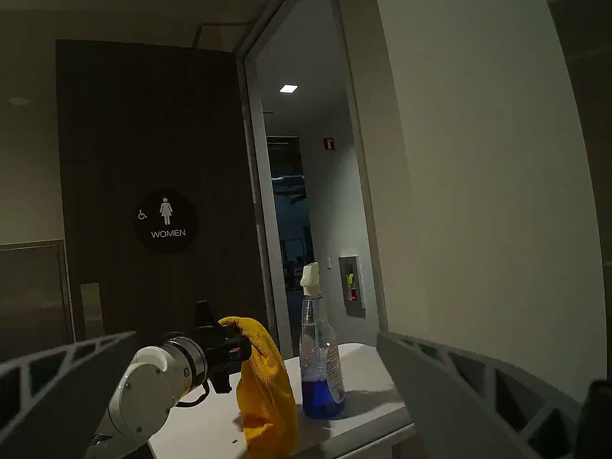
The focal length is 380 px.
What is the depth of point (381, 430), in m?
0.568
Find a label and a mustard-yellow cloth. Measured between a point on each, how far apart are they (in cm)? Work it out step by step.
Label: at (334, 379), depth ≈ 66.1 cm
Mustard-yellow cloth: at (265, 398), depth ≈ 54.8 cm
Difference across the image ≈ 12.7 cm
Depth difference = 66.1 - 54.8 = 11.3 cm
Distance = sqrt(difference across the image^2 + depth difference^2) = sqrt(12.7^2 + 11.3^2) = 17.0 cm
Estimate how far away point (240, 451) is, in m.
0.570
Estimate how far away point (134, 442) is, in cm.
36.0
